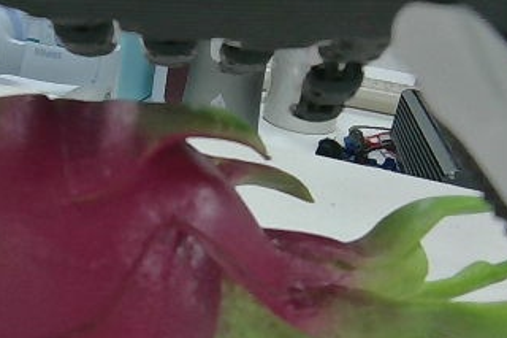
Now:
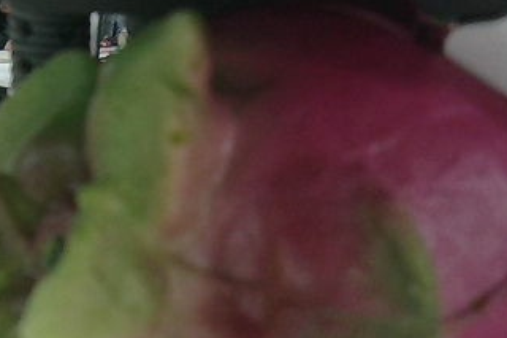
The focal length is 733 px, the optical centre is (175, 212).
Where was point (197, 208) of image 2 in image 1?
moved
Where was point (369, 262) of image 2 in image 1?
moved
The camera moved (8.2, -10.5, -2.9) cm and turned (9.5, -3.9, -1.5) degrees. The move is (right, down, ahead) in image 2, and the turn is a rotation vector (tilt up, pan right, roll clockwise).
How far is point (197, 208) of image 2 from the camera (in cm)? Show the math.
In image 1: it moved, so can't triangulate
Depth ≈ 7.4 cm
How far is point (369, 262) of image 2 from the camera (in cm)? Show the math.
In image 1: it moved, so can't triangulate
Depth ≈ 7.2 cm
